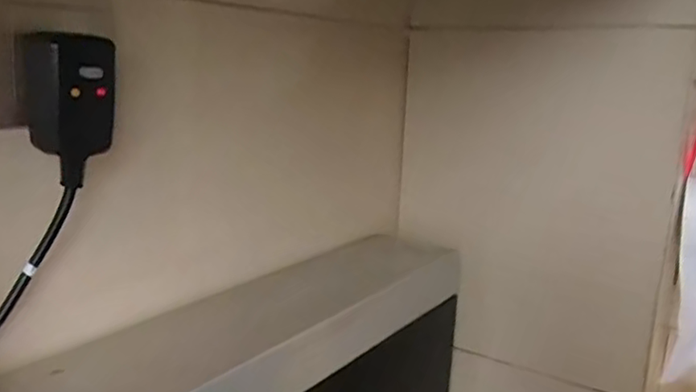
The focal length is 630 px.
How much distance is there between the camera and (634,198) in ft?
3.991

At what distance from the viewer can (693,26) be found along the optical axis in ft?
2.337

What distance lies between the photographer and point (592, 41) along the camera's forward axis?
0.729m

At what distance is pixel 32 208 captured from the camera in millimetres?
388

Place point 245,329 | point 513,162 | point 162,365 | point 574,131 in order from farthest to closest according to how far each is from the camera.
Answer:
point 513,162, point 574,131, point 245,329, point 162,365

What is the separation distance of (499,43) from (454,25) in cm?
6.9

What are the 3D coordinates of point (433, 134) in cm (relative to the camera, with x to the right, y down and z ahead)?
(16.2, -11.6, 119.3)

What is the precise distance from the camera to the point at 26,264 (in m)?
0.390

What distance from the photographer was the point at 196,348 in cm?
48.4

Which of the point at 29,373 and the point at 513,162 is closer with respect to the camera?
the point at 29,373

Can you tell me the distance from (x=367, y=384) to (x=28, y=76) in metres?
0.616

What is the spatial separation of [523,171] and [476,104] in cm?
21.8

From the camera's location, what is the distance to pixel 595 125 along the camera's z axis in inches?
39.71

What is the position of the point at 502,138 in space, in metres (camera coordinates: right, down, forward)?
(0.273, -0.101, 1.112)

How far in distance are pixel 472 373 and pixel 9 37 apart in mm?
652

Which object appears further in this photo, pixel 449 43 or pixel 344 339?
pixel 449 43

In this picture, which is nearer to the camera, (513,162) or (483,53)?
(483,53)

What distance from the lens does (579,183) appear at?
1199 millimetres

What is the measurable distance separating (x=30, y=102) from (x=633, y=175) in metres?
1.058

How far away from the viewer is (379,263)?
2.306ft

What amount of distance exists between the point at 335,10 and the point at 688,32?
0.532 m

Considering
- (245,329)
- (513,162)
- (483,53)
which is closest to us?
(245,329)

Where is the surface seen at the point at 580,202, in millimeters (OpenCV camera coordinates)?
(462, 13, 1252)
